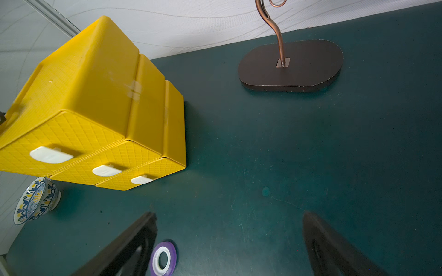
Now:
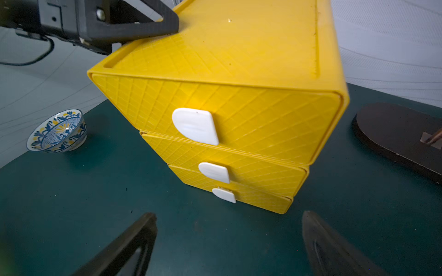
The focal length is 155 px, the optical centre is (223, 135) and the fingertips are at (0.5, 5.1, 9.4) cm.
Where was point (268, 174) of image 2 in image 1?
[128, 153]
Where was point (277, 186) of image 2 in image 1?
[144, 156]
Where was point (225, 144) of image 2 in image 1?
[85, 153]
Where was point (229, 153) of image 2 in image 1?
[95, 155]
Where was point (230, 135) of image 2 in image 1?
[78, 148]
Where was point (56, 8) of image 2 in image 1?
out of view
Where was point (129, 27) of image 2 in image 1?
out of view
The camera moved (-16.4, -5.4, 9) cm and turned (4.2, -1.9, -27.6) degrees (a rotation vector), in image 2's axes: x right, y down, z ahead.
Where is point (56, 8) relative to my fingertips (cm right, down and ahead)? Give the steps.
Match in image 1: out of view, so can't triangulate
Estimated depth ≈ 13.8 cm
Right of the camera ≈ -14.9 cm
Down from the camera ≈ -10.6 cm
Offset = (right, down, depth) − fingertips = (-14.9, -10.6, 13.8) − (0.5, 5.1, 9.4) = (-15.4, -15.7, 4.4) cm
Would closing now pinch that exact spot? no
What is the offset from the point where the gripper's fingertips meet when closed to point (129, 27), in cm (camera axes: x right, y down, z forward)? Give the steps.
Match in image 1: out of view, so can't triangulate
Estimated depth ≈ 13.9 cm
Right of the camera ≈ -8.5 cm
Down from the camera ≈ -9.1 cm
Offset = (right, down, depth) − fingertips = (-8.5, -9.1, 13.9) − (0.5, 5.1, 9.4) = (-9.0, -14.2, 4.5) cm
Would closing now pinch that exact spot? no
